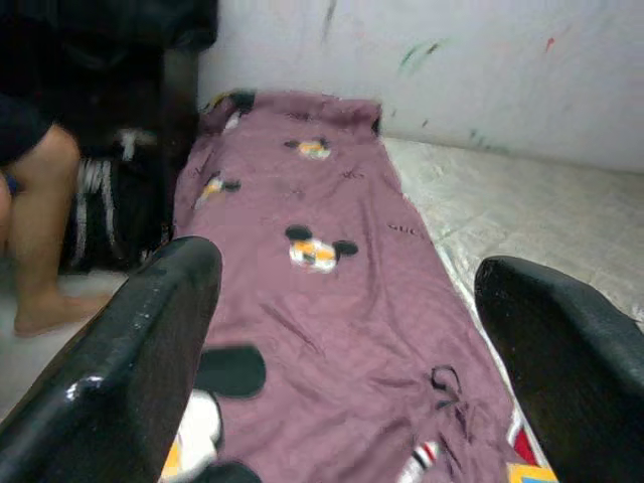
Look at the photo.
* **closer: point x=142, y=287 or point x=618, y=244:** Point x=142, y=287
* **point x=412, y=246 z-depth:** 796mm
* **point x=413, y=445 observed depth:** 416mm
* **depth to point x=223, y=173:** 919mm
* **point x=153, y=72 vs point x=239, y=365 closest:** Point x=239, y=365
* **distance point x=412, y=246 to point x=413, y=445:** 437mm
